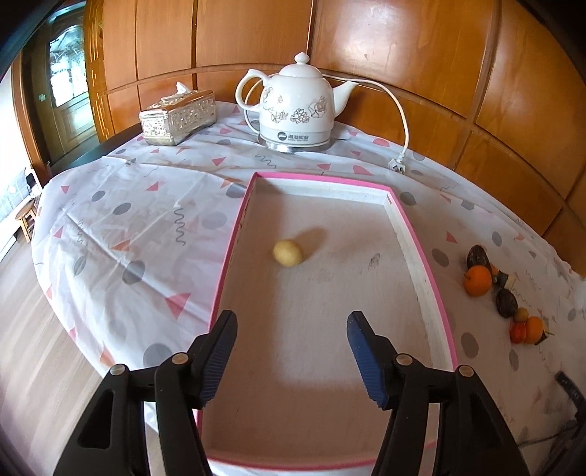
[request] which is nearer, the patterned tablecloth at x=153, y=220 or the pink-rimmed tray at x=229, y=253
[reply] That would be the pink-rimmed tray.
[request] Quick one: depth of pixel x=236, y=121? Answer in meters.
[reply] Somewhere near 0.481 m.
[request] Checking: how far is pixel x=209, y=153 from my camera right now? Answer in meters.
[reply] Approximately 0.367 m.
